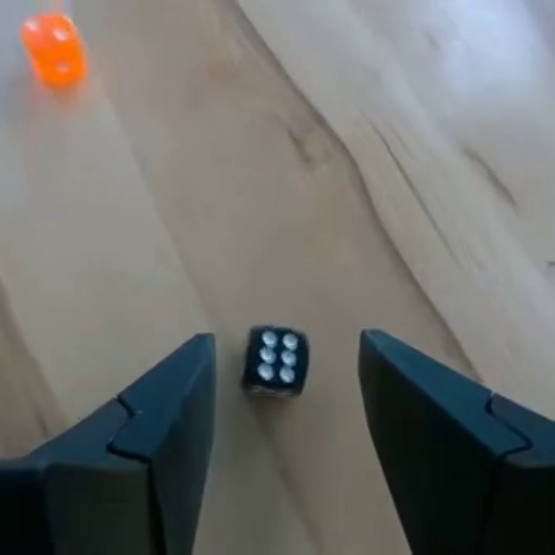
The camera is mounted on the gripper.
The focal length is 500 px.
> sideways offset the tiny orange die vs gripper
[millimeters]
66 to the left
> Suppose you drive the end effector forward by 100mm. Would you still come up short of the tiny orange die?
No
